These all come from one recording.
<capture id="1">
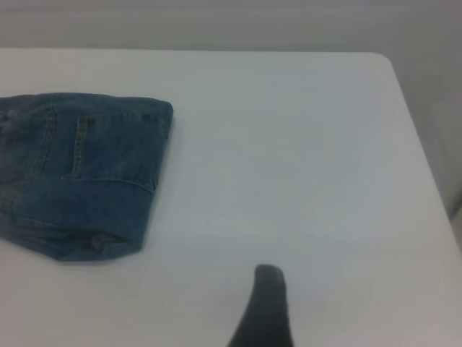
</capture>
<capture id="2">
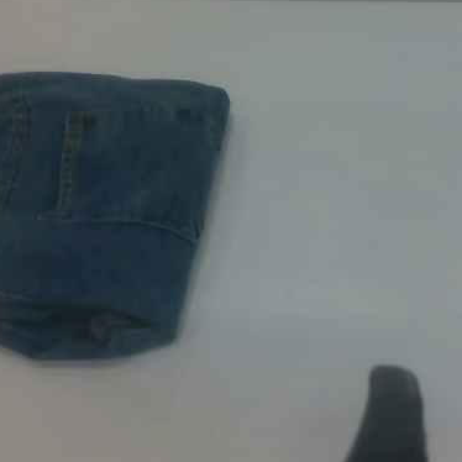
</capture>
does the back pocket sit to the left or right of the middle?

left

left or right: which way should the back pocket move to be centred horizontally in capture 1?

right

